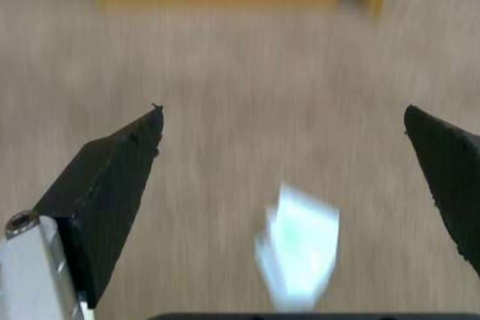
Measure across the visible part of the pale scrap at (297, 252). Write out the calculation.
Physical size ≈ 10.1 cm
Opposite edges: (257, 237), (334, 267)
Size in the image = √((334 − 257)² + (267 − 237)²) = 83 px
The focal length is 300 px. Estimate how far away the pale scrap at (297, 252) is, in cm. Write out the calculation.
Depth = focal length × physical size / size in the image = 300 × 10.1 / 83 = 36.5 cm
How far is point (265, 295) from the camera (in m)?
0.348
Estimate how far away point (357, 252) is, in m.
0.390
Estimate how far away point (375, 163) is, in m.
0.476
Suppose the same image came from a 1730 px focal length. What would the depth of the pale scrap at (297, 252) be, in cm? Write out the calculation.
Depth = focal length × physical size / size in the image = 1730 × 10.1 / 83 = 210.5 cm
